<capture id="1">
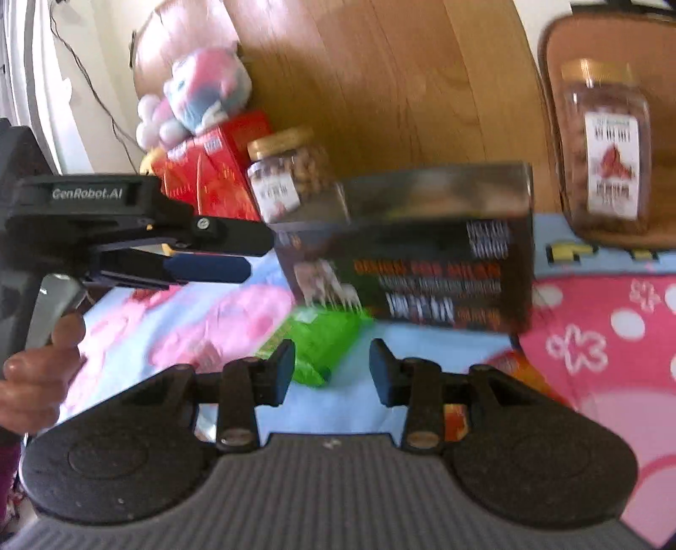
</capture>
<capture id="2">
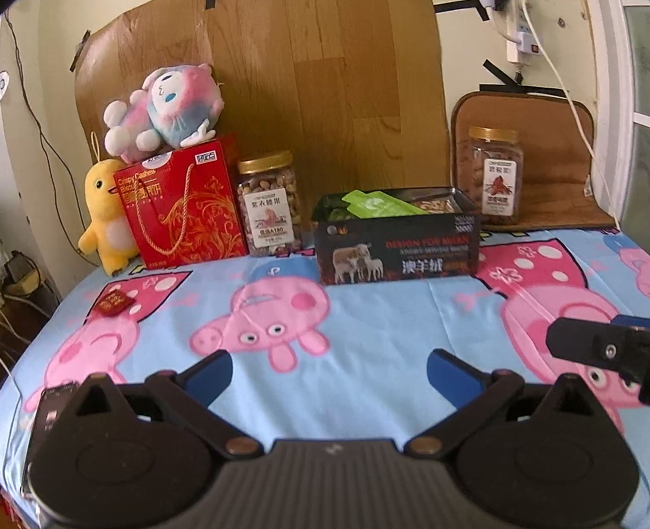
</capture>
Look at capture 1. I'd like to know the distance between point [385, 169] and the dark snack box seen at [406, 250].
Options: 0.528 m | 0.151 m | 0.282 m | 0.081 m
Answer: 0.282 m
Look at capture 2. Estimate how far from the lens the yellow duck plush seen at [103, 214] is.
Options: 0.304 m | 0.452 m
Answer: 0.452 m
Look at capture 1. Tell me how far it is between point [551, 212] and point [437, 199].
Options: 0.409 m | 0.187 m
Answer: 0.187 m
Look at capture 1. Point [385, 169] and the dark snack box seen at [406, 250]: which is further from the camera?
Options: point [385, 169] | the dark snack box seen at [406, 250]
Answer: point [385, 169]
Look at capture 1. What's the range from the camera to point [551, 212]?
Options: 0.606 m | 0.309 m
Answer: 0.309 m
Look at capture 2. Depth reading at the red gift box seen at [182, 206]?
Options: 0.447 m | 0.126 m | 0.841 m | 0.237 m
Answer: 0.447 m
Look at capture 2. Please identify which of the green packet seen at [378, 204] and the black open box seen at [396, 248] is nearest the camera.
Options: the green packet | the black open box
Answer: the black open box
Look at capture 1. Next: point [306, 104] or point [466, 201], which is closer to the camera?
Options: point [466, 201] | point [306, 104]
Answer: point [466, 201]
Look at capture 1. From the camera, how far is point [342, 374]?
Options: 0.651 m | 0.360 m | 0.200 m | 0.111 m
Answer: 0.200 m
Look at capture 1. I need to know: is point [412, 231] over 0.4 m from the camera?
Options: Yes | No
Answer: No
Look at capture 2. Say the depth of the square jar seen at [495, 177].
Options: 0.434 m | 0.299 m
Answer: 0.434 m
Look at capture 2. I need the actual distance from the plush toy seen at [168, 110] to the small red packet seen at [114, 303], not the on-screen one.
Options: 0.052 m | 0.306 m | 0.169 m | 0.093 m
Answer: 0.306 m
